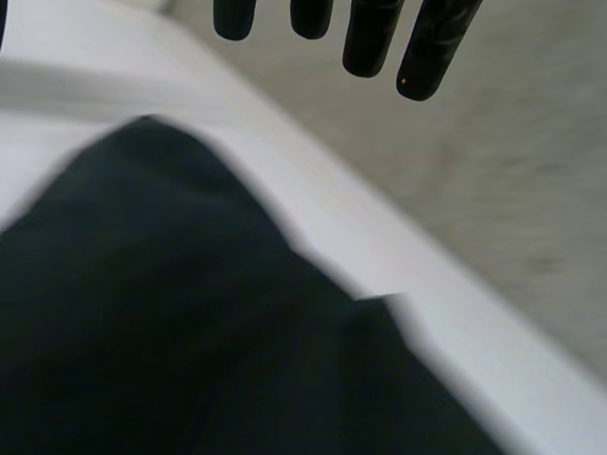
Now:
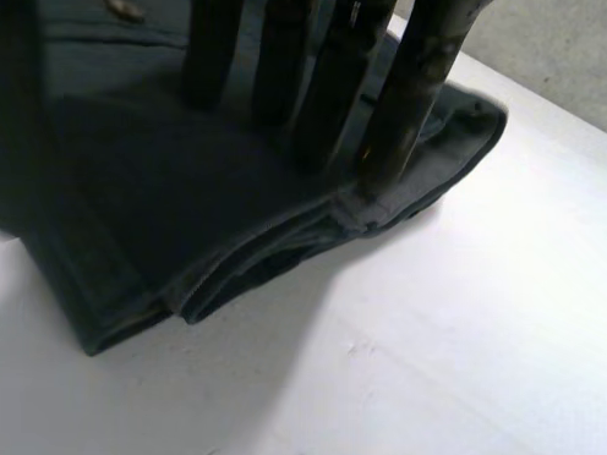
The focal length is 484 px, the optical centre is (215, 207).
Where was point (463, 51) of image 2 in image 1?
[558, 352]
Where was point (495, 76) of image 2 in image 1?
[590, 390]
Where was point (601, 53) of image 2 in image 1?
out of view
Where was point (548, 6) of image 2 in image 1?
out of view
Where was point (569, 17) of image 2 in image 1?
out of view
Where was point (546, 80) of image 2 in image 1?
out of view
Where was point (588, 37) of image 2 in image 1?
out of view
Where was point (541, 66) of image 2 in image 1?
out of view
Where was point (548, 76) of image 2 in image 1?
out of view
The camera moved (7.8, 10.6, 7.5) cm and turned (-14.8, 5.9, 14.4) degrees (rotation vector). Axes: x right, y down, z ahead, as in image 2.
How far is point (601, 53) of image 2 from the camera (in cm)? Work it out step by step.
In image 1: out of view, so can't triangulate
Depth by eye ≈ 53.0 cm
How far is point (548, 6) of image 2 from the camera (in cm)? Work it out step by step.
In image 1: out of view, so can't triangulate
Depth by eye ≈ 53.3 cm
